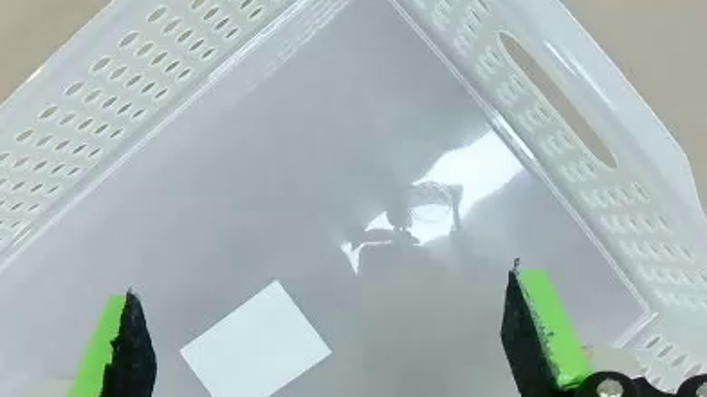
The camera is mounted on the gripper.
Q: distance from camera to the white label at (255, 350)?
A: about 9.6 in
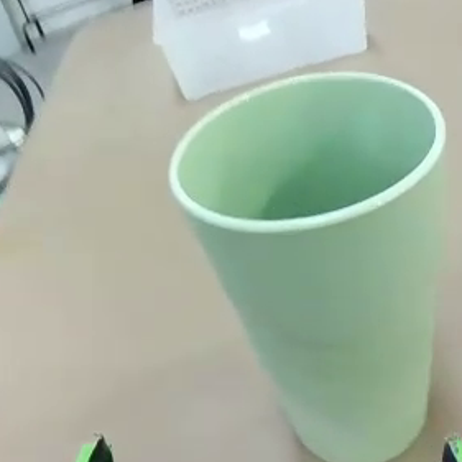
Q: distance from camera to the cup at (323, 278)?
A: about 6.6 in
